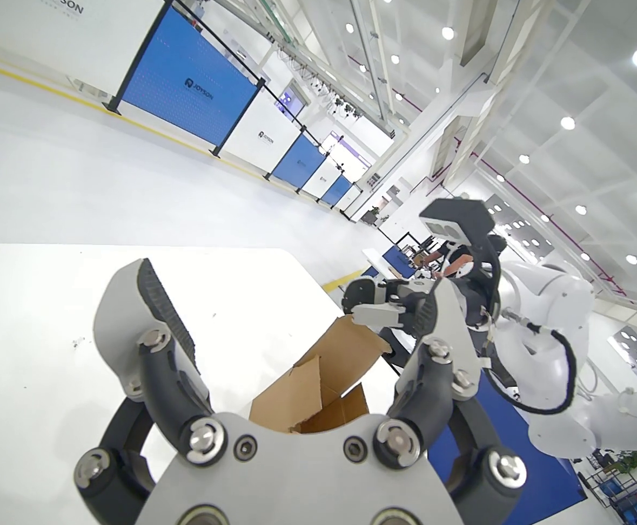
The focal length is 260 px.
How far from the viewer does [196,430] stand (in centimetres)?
5.6

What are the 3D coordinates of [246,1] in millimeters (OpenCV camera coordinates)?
(-1287, -4760, 4421)

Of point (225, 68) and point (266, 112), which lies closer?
point (225, 68)

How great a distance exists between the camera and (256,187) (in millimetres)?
3831

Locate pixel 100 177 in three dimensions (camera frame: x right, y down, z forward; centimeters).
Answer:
(-135.7, -53.6, 147.4)

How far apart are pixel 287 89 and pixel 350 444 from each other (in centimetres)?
665.1

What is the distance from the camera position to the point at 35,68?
5.476 ft

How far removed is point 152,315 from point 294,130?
4.91m

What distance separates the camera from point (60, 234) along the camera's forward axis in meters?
1.02

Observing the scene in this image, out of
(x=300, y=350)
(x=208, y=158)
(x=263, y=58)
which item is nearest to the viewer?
(x=300, y=350)

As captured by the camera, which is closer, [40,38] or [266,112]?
[40,38]

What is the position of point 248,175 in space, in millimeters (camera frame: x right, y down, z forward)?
(-1098, -1384, 4030)

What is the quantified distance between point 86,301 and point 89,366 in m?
0.08

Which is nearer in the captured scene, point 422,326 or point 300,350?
point 422,326

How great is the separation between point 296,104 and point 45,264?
6.46 metres

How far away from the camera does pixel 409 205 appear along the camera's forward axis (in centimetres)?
643.2

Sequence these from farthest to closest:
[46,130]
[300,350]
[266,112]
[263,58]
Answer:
[263,58], [266,112], [46,130], [300,350]

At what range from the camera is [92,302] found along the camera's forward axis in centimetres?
25.7

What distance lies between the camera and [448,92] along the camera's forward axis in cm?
495.0

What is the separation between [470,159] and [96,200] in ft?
24.11

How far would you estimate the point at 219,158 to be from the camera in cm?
355.4

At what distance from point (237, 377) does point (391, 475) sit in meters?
0.32

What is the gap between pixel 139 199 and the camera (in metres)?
1.60
